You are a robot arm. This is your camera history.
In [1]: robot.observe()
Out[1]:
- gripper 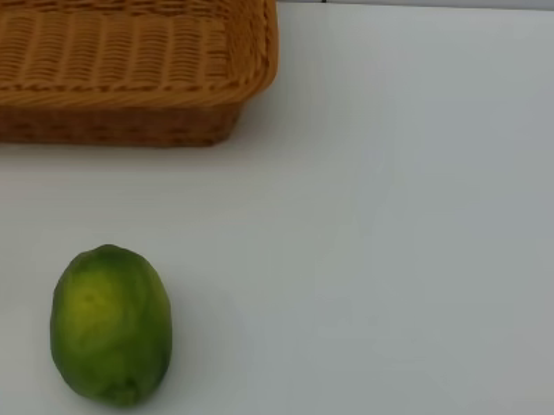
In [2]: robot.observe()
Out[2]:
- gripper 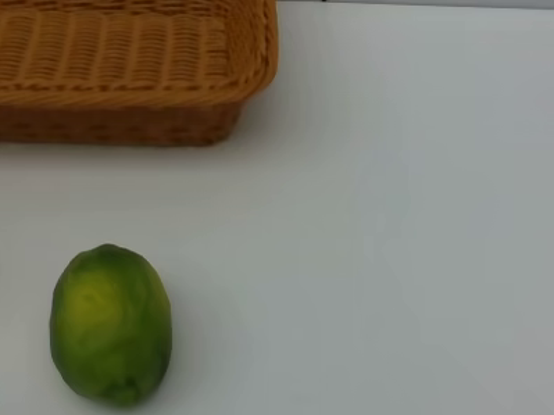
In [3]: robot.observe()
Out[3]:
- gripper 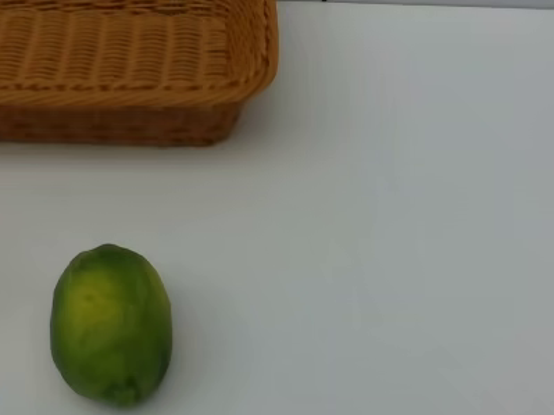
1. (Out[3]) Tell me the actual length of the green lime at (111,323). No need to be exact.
3 inches
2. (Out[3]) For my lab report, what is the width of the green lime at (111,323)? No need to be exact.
2 inches
